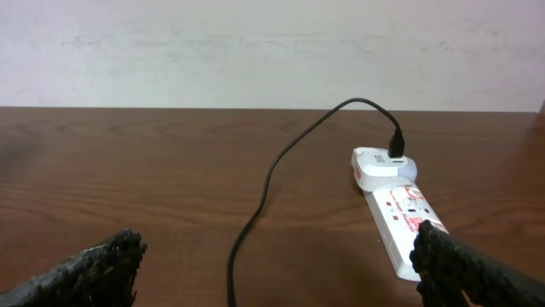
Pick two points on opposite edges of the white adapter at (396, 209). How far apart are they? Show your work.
Physical span ~ 5.9 cm
Endpoints: (375, 219), (423, 198)
Span in pixels = sqrt((423 - 375)**2 + (219 - 198)**2) = 52 px
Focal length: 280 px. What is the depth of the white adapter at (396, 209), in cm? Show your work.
Distance = focal length * physical span / span in pixels = 280 * 5.9 / 52 = 31.8 cm
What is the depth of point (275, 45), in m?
0.555
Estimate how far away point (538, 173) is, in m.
0.397
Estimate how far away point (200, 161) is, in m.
0.439
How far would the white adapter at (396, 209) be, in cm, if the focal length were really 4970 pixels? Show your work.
Distance = focal length * physical span / span in pixels = 4970 * 5.9 / 52 = 563.9 cm
